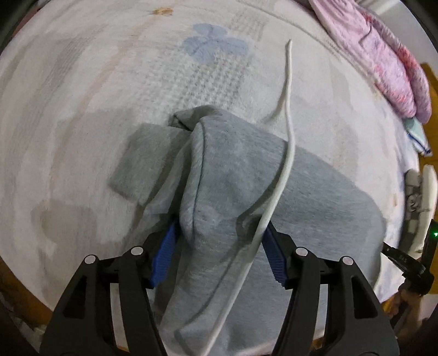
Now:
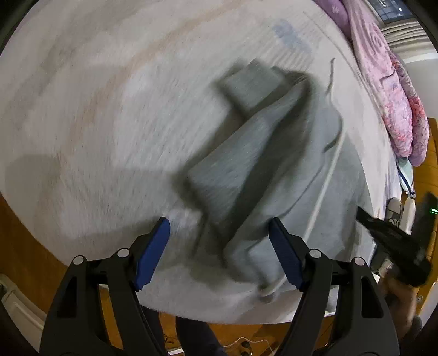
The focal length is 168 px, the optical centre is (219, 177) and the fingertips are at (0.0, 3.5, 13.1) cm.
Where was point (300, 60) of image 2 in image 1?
[228, 72]
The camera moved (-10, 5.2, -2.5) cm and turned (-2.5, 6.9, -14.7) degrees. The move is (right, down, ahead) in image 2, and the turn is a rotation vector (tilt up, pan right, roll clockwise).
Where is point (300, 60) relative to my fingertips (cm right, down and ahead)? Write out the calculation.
Same point in image 1: (228, 72)
Lens distortion: too large to triangulate
Depth ≈ 18.4 cm
Right of the camera ≈ 12.0 cm
Down from the camera ≈ -17.3 cm
From the fingertips = (right, down, depth) - fingertips = (12.0, -17.3, 18.4) - (0.0, 3.5, 13.1) = (12.0, -20.8, 5.3) cm
Between the fingers? no
